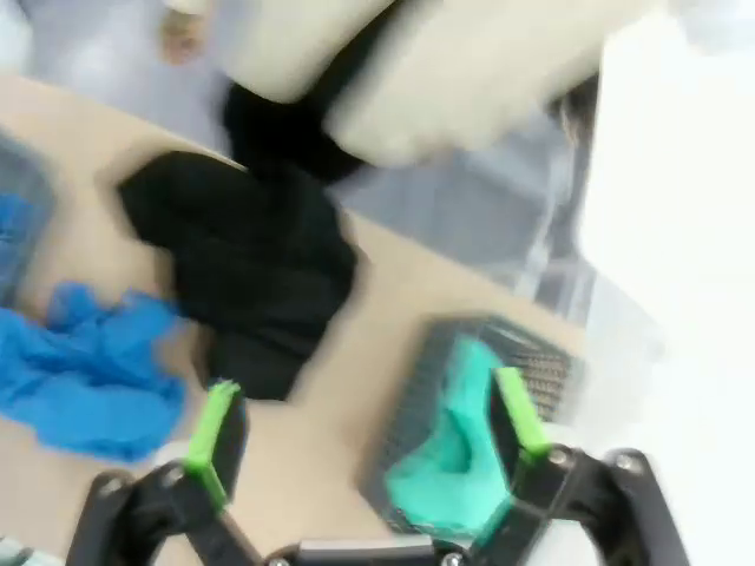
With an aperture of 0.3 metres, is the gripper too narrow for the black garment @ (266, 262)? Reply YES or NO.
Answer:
NO
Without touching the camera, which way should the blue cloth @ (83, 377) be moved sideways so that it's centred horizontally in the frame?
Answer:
right
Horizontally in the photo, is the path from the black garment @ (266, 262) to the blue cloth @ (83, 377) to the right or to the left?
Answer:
left
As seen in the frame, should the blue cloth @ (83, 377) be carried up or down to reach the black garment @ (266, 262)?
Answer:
up
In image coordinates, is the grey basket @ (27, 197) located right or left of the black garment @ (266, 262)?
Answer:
left
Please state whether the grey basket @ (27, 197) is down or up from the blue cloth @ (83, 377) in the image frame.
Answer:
up
